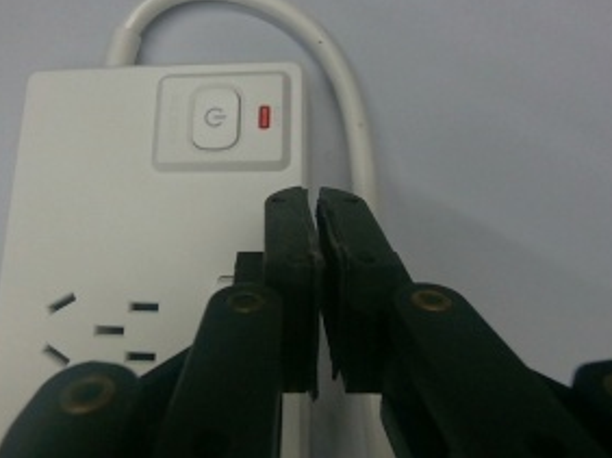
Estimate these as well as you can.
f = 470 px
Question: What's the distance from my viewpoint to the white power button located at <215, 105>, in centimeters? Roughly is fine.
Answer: About 13 centimeters from the camera.

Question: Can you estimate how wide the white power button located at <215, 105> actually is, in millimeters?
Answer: Something like 14 millimeters.

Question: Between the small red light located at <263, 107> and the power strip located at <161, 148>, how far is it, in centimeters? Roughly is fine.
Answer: Somewhere around 3 centimeters.

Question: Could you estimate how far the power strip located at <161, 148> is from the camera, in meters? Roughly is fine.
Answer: It's 0.13 meters away.

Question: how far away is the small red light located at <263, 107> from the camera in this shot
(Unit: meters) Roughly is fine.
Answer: 0.13 meters, roughly.

